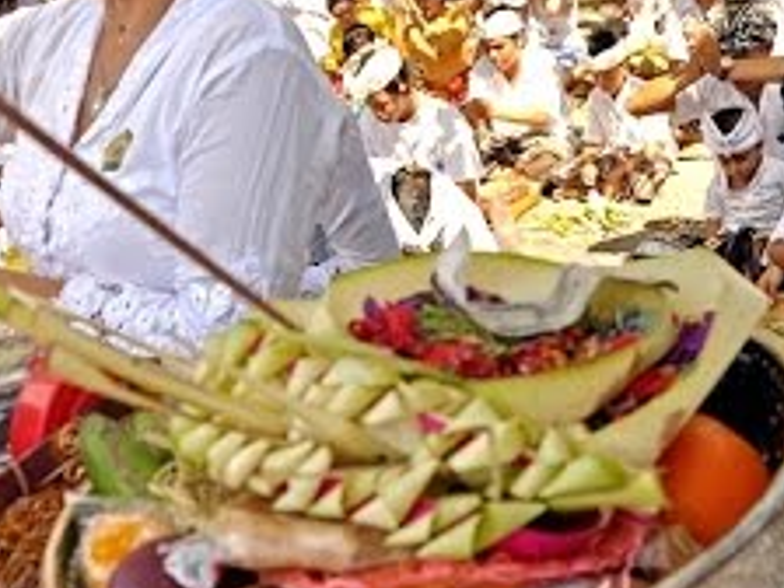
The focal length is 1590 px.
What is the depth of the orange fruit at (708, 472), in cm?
124.2
